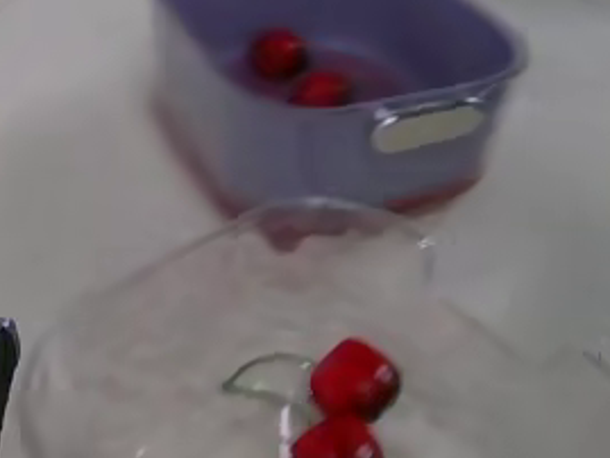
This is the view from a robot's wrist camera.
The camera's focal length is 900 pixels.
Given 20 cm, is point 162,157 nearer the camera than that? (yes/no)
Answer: No
